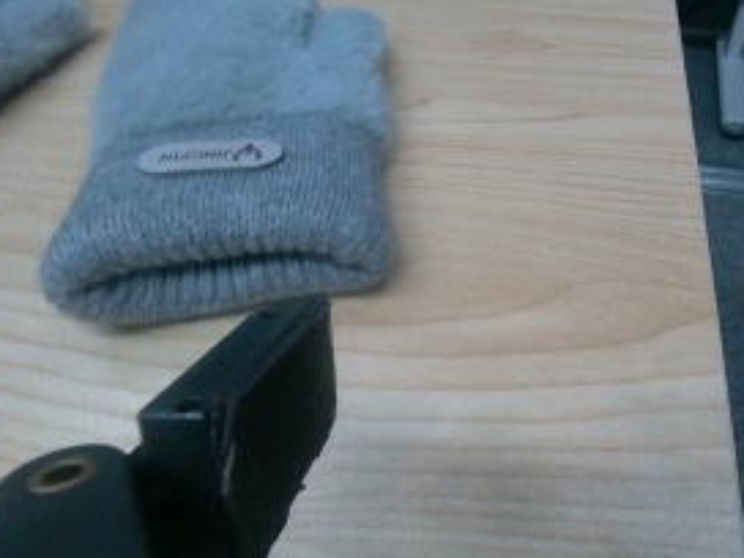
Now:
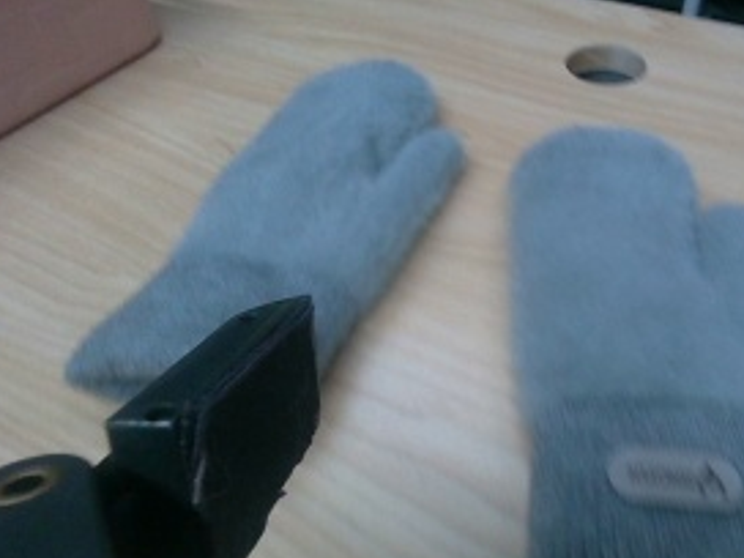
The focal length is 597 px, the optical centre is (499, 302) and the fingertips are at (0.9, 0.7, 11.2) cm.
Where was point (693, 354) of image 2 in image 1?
[259, 80]
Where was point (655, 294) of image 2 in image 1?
[229, 45]
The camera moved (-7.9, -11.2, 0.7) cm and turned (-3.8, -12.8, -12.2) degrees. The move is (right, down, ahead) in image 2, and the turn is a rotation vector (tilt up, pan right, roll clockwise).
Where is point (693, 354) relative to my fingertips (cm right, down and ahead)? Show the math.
Match in image 1: (259, 80)
Lens distortion: small
Corrected for the turn = (259, 80) rotated by (3.8, 12.8, 12.2) degrees = (452, 16)
Disparity in y = 16 - 354 = -338 px
Pixels from centre = 16 - 302 = -286 px
Depth = (focal length * move down - pixels from centre * move ahead) / disparity = (597 * (-11.2) - (-286) * 0.7) / (-338) = (-6686.4 - (-200.2)) / (-338) = -6486.2 / (-338) = 19.2 cm
Right of the camera = (x - centre x) * depth / focal length = (693 - 499) * 19.2 / 597 = 6.2 cm
Down from the camera = (y - centre y) * depth / focal length = (354 - 302) * 19.2 / 597 = 1.7 cm
Offset = (right, down, depth) - fingertips = (6.2, 1.7, 19.2) - (0.9, 0.7, 11.2) = (5.3, 1.0, 8.0) cm
Between the fingers? no
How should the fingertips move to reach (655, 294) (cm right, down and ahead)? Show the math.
Match in image 1: (229, 45)
Lens distortion: small
Corrected for the turn = (229, 45) rotated by (3.8, 12.8, 12.2) degrees = (431, -22)
Disparity in y = -22 - 294 = -316 px
Pixels from centre = -22 - 302 = -324 px
Depth = (focal length * move down - pixels from centre * move ahead) / disparity = (597 * (-11.2) - (-324) * 0.7) / (-316) = (-6686.4 - (-226.8)) / (-316) = -6459.6 / (-316) = 20.4 cm
Right of the camera = (x - centre x) * depth / focal length = (655 - 499) * 20.4 / 597 = 5.3 cm
Down from the camera = (y - centre y) * depth / focal length = (294 - 302) * 20.4 / 597 = -0.3 cm
Offset = (right, down, depth) - fingertips = (5.3, -0.3, 20.4) - (0.9, 0.7, 11.2) = (4.4, -1.0, 9.2) cm
Between the fingers? no
